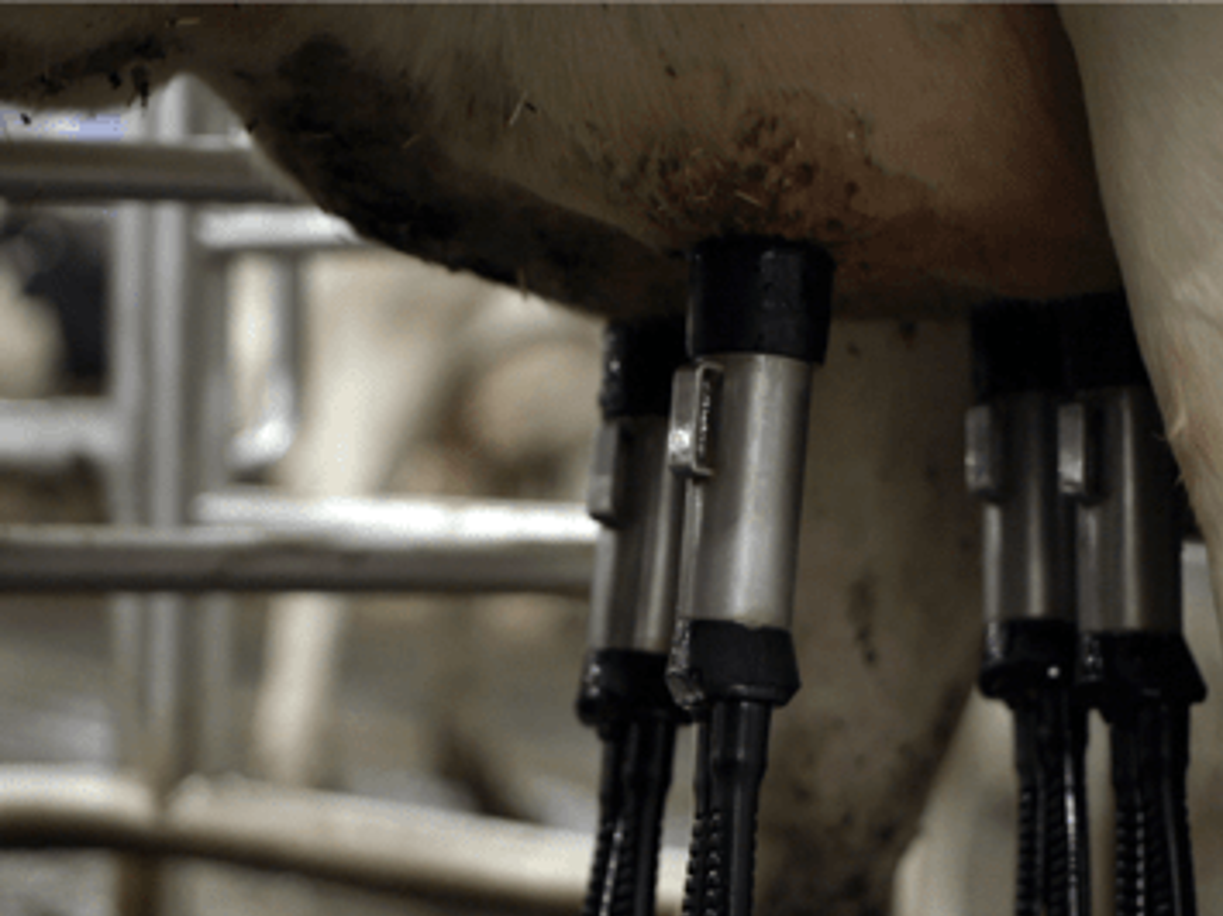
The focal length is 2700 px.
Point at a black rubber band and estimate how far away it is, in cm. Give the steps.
Position in the image: (759, 297)
Edges: (690, 294), (831, 301)
Span in the image = sqrt((831 - 690)^2 + (301 - 294)^2) = 141 px
Physical span: about 6.1 cm
Depth = focal length * physical span / span in the image = 2700 * 6.1 / 141 = 116.8 cm
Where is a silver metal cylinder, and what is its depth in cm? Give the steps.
Position in the image: (742, 483)
Edges: (738, 621), (745, 352)
Span in the image = sqrt((745 - 738)^2 + (621 - 352)^2) = 269 px
Physical span: about 11.4 cm
Depth = focal length * physical span / span in the image = 2700 * 11.4 / 269 = 114.4 cm
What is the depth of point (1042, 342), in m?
1.256
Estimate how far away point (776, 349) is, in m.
1.151
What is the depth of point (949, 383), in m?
1.351
